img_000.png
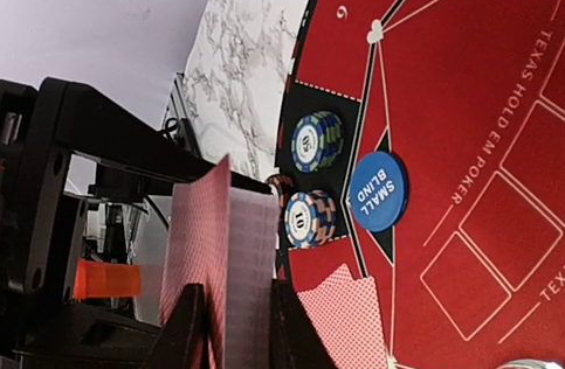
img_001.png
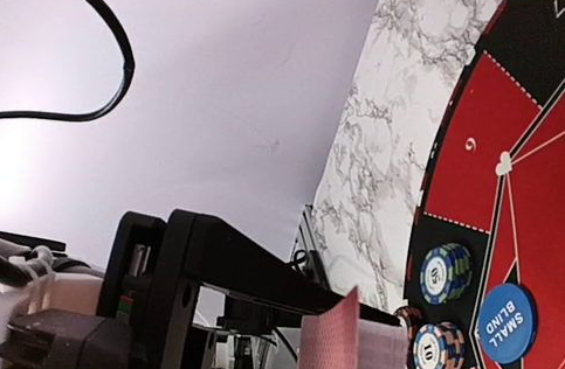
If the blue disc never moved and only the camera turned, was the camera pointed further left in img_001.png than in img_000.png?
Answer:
Yes.
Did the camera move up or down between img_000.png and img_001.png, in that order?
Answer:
Up.
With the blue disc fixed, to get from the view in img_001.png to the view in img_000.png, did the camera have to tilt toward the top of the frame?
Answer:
No.
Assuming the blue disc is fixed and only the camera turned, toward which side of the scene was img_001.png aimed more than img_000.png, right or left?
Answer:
Left.
